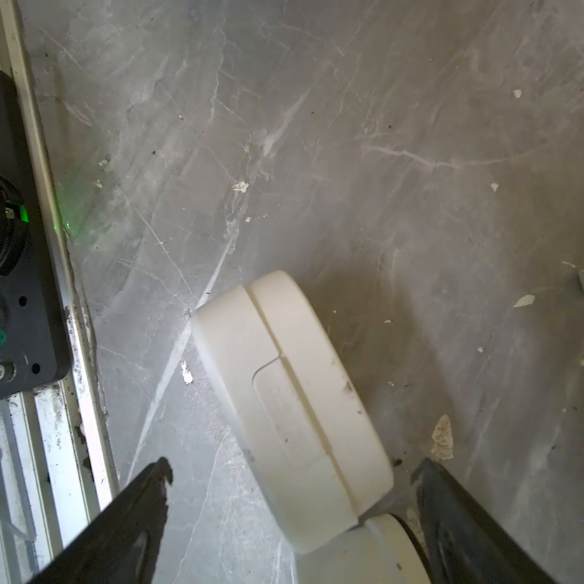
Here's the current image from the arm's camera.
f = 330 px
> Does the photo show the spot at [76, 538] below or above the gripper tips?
In the photo, the spot at [76, 538] is below the gripper tips.
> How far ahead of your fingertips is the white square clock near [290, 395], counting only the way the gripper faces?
The white square clock near [290, 395]: 0.026 meters.
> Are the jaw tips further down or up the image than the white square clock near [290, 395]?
In the image, the jaw tips appear further down.
